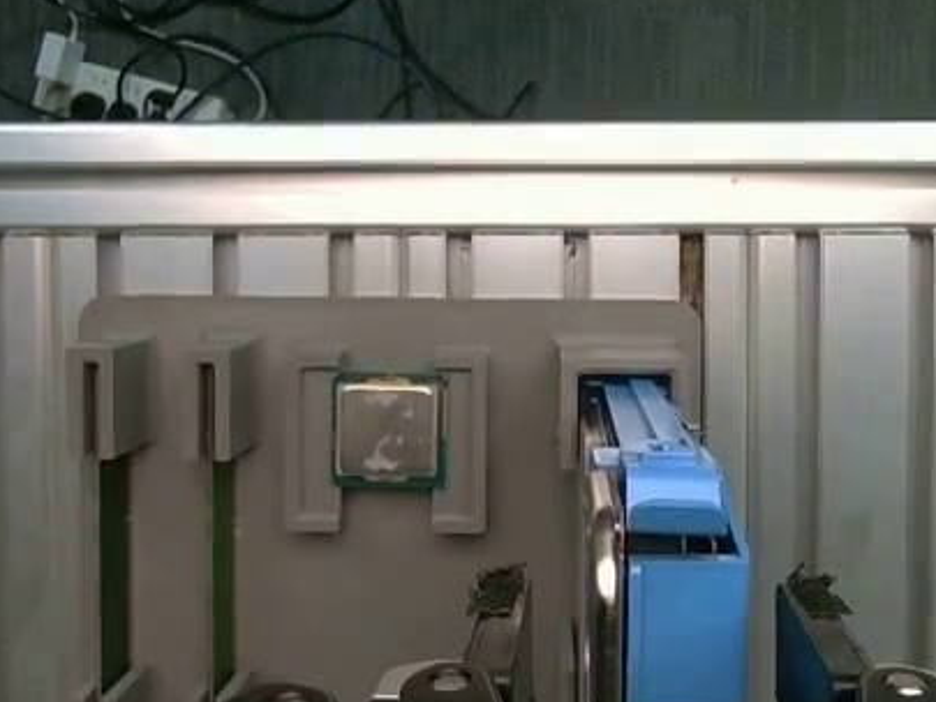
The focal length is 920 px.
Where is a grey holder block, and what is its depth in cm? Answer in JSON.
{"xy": [107, 372], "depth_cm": 27.9}
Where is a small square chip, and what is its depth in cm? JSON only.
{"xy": [389, 442], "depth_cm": 29.2}
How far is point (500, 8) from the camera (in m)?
1.136
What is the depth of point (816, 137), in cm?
31.2
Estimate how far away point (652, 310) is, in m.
0.307
